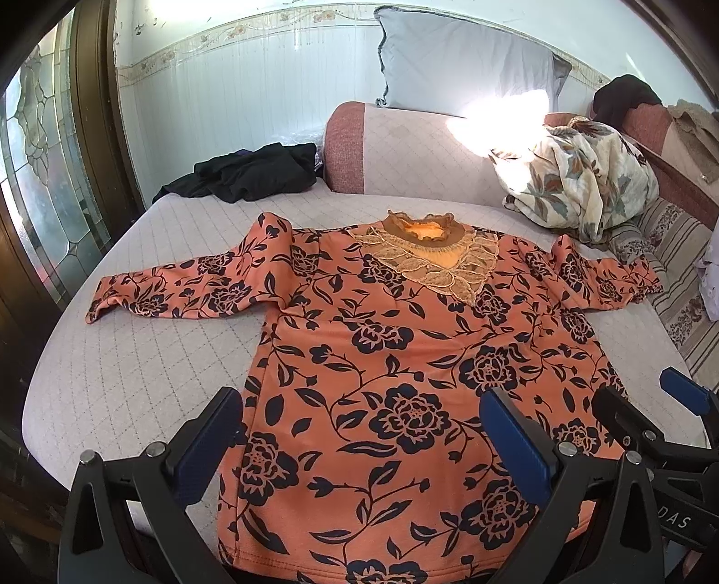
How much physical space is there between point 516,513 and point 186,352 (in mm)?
392

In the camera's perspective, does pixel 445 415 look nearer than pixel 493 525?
No

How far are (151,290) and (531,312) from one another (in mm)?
591

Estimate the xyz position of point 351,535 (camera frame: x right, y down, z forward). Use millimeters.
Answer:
(-6, 191, 158)

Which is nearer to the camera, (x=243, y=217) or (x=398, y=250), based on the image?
(x=398, y=250)

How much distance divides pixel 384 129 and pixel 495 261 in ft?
1.43

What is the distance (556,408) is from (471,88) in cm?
83.5

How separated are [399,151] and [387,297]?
44.8cm

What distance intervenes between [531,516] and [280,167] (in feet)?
2.43

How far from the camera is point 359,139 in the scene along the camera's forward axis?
2.075 ft

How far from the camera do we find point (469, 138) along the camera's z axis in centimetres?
62.7

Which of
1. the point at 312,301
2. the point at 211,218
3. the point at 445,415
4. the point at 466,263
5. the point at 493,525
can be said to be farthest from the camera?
the point at 211,218

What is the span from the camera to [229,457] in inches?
7.72

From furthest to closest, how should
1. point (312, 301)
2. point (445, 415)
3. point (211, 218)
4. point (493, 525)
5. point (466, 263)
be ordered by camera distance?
point (211, 218) > point (466, 263) > point (312, 301) > point (445, 415) > point (493, 525)

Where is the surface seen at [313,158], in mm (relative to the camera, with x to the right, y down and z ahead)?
(-116, -342, 650)

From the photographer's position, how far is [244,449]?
0.672ft

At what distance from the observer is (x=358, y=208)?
59.2 cm

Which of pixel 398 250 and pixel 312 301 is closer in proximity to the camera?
pixel 312 301

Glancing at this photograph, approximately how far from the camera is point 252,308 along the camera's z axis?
0.35 meters

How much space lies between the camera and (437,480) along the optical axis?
193 millimetres

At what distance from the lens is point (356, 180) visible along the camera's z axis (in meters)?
0.67

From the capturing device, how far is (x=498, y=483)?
0.19 metres

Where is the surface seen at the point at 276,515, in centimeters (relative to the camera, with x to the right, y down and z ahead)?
(-6.8, 17.9, 16.6)
